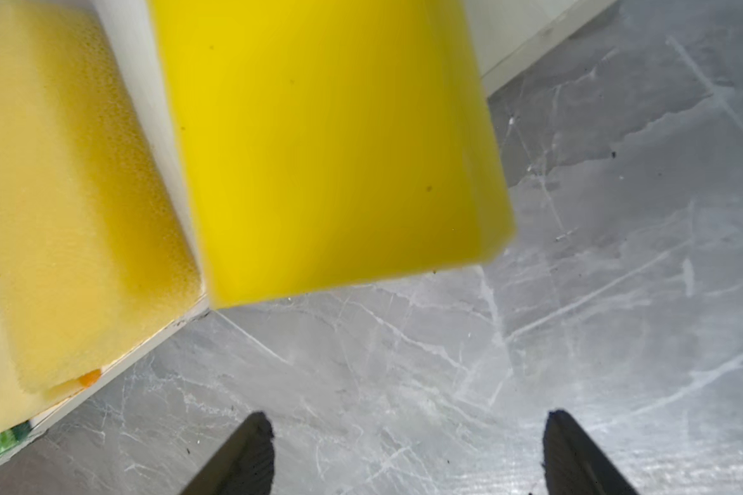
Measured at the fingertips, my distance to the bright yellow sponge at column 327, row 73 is 7.5 cm.
